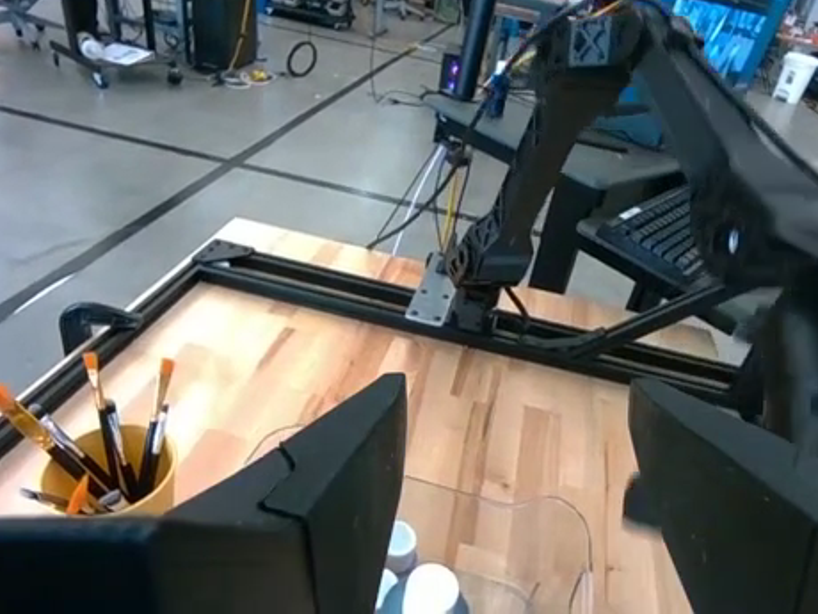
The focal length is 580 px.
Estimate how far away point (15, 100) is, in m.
3.238
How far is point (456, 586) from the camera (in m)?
0.299
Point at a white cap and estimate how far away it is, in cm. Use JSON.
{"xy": [433, 581], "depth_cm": 29.9}
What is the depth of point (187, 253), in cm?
230.5
